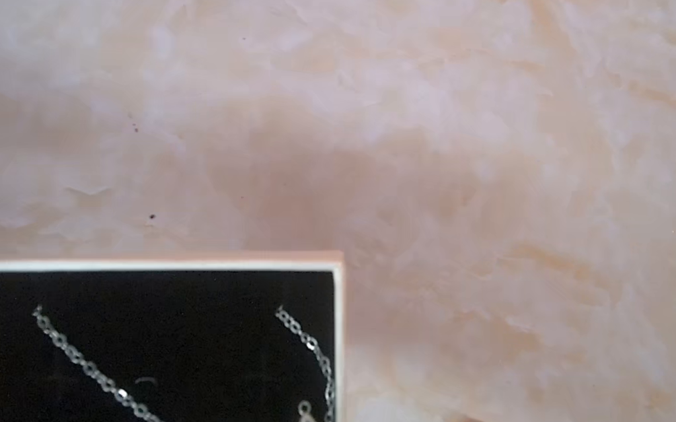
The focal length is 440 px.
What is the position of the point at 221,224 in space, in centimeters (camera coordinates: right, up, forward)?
(-7.1, -0.8, 27.1)

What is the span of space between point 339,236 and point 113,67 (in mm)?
182

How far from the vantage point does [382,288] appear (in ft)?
0.88

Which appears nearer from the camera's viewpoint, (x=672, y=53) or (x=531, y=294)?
(x=531, y=294)

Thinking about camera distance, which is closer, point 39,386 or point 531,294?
point 39,386

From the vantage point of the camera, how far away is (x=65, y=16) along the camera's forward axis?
30.5cm

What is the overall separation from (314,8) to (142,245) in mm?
193

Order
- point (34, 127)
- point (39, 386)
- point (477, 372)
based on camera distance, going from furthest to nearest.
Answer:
point (34, 127)
point (477, 372)
point (39, 386)

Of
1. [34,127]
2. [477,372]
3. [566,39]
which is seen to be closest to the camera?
[477,372]

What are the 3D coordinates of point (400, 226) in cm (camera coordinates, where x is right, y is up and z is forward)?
(4.0, -1.0, 28.1)

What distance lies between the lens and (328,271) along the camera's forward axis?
108mm

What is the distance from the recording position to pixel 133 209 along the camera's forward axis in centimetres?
27.0

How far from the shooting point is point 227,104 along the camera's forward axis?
296 millimetres

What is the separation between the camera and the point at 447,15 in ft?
1.10

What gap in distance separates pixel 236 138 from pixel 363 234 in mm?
100

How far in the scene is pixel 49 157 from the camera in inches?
10.81

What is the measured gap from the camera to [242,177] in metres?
0.28

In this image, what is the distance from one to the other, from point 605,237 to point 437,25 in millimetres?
179

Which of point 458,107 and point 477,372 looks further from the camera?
point 458,107

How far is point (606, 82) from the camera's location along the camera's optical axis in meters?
0.33

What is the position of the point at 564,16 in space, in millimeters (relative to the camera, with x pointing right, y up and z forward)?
(170, 134, 343)

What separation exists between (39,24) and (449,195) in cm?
29.1

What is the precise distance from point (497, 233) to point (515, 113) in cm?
8.4
